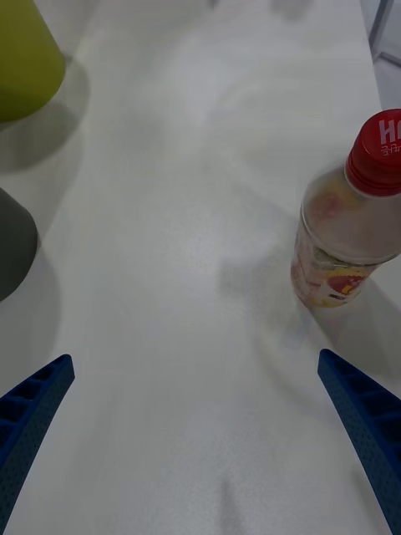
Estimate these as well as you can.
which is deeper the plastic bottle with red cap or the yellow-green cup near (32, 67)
That would be the yellow-green cup.

